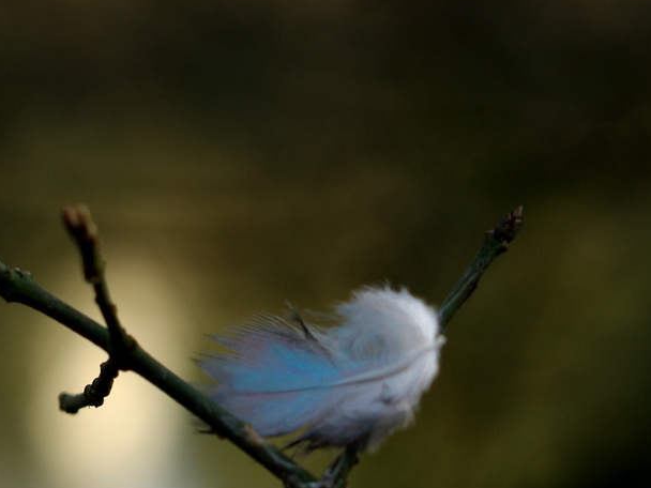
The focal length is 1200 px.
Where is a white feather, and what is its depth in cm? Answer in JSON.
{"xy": [332, 370], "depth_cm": 18.3}
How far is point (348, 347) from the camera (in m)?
0.186
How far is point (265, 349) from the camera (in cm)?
18.8
